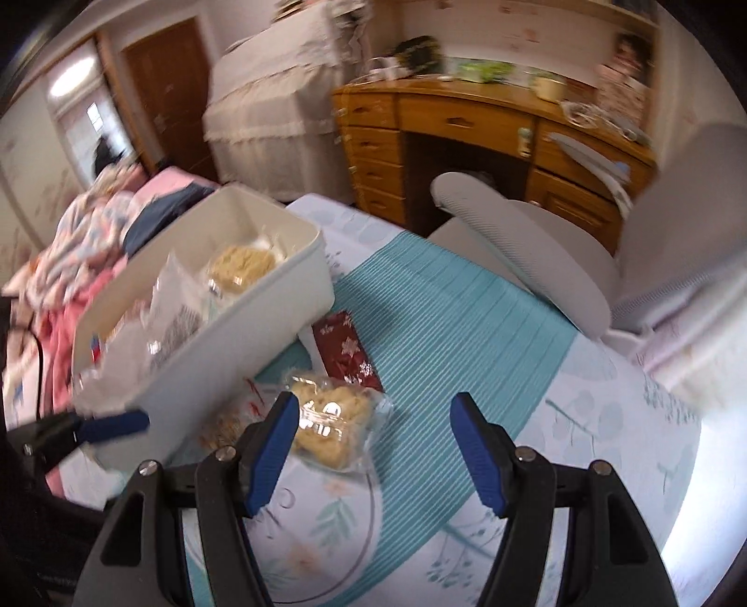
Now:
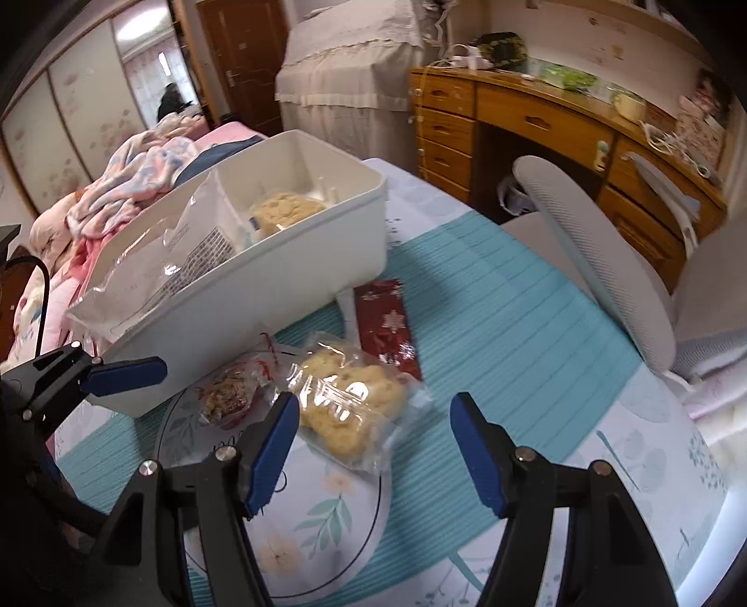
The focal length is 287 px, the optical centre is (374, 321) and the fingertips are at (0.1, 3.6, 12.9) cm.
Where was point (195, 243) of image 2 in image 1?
[169, 321]
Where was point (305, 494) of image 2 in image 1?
[312, 504]
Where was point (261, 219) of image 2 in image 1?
[218, 276]
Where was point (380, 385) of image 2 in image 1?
[349, 402]
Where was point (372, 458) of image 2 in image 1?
[356, 460]
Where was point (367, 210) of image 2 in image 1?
[310, 260]
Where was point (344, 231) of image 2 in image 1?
[294, 283]
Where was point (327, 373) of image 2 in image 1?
[305, 401]
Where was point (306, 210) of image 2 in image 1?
[256, 261]
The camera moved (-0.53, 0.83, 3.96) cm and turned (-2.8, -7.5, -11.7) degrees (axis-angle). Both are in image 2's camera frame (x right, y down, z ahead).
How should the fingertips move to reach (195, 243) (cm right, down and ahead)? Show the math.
Match in image 1: (169, 321)
Lens distortion: too large to triangulate
Depth by eye: about 14.5 cm
Right of the camera: about -10.9 cm
Down from the camera: about -4.8 cm
From the fingertips = (right, down, depth) - fingertips = (-10.9, -4.8, 14.5) - (0.1, 3.6, 12.9) = (-11.0, -8.4, 1.6) cm
Between the fingers? no
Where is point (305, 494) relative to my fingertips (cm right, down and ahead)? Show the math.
Match in image 1: (312, 504)
Lens distortion: too large to triangulate
Depth by eye: about 15.6 cm
Right of the camera: about -4.4 cm
Down from the camera: about 11.1 cm
From the fingertips = (right, down, depth) - fingertips = (-4.4, 11.1, 15.6) - (0.1, 3.6, 12.9) = (-4.5, 7.5, 2.7) cm
Between the fingers? no
